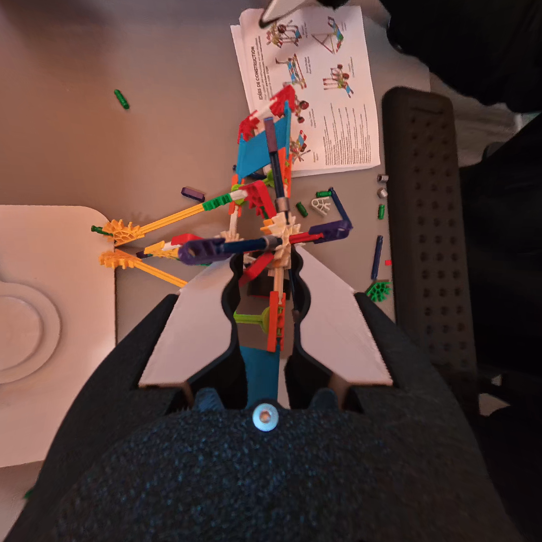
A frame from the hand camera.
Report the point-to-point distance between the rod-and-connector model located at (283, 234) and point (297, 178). Approximately 15.7 cm.
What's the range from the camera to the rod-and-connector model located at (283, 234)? Approximately 13.9 cm.
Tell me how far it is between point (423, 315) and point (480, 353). Approximately 21.2 cm.
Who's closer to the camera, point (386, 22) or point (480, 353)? Point (386, 22).
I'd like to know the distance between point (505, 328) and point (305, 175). Approximately 33.7 cm.
